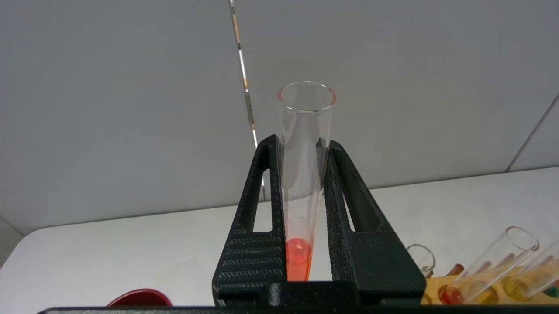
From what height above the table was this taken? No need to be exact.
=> 366 mm
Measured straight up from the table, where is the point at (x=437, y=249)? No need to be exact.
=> 0 mm
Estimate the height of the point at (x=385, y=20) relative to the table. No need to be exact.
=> 269 mm
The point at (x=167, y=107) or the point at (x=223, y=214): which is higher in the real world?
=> The point at (x=167, y=107)
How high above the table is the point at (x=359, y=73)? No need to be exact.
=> 213 mm
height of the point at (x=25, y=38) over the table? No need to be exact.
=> 291 mm
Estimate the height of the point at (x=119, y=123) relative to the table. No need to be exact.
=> 184 mm
